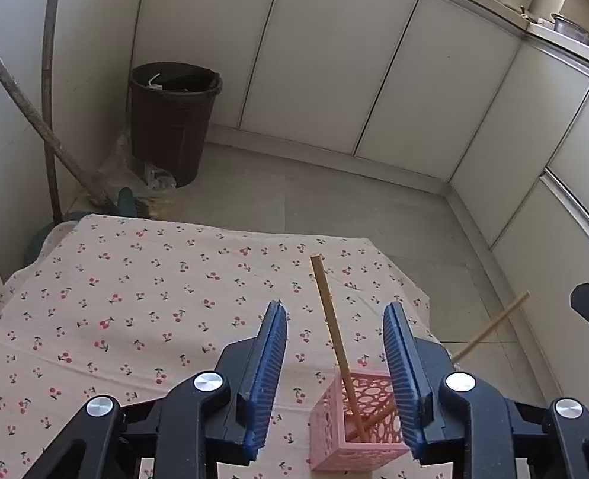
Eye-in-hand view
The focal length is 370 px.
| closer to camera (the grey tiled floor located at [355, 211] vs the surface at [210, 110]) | the surface at [210, 110] |
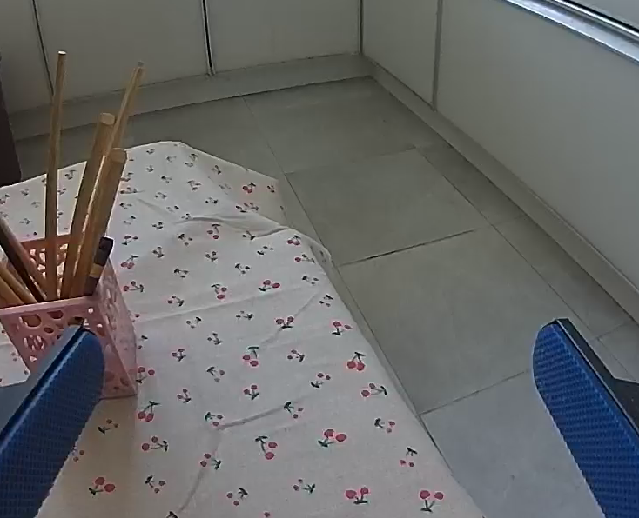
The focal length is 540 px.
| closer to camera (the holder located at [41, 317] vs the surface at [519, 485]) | the holder located at [41, 317] |
